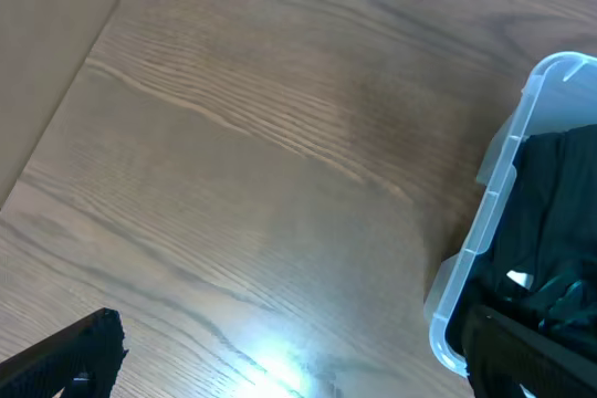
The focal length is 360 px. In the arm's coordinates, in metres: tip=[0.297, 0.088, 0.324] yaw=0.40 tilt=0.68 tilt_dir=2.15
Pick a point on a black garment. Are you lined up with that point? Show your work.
Black garment: pixel (565, 233)
Going straight down, the gripper lands at: (322, 287)
Error right in the picture ~ 0.207 m
Error up in the picture ~ 0.049 m
Picture right, in the arm's axes = (cos(yaw), sin(yaw)) = (cos(0.40), sin(0.40)) = (0.921, 0.389)
Picture up, in the arm's axes = (-sin(yaw), cos(yaw)) = (-0.389, 0.921)
Move = error right * picture right + error up * picture up = 0.207 * (0.921, 0.389) + 0.049 * (-0.389, 0.921) = (0.172, 0.126) m
Goal = tip + move = (0.297, 0.088) + (0.172, 0.126) = (0.469, 0.214) m
Distance to move = sqrt(0.172**2 + 0.126**2) = 0.213 m
Lined up (within 0.02 m)? 0.213 >= 0.02, so no
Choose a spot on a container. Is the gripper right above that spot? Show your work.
Container: pixel (580, 87)
Going straight down, the gripper lands at: (322, 287)
Error right in the picture ~ 0.238 m
Error up in the picture ~ 0.181 m
Picture right, in the arm's axes = (cos(yaw), sin(yaw)) = (cos(0.40), sin(0.40)) = (0.921, 0.389)
Picture up, in the arm's axes = (-sin(yaw), cos(yaw)) = (-0.389, 0.921)
Move = error right * picture right + error up * picture up = 0.238 * (0.921, 0.389) + 0.181 * (-0.389, 0.921) = (0.149, 0.259) m
Goal = tip + move = (0.297, 0.088) + (0.149, 0.259) = (0.446, 0.347) m
Distance to move = sqrt(0.149**2 + 0.259**2) = 0.299 m
Lined up (within 0.02 m)? 0.299 >= 0.02, so no
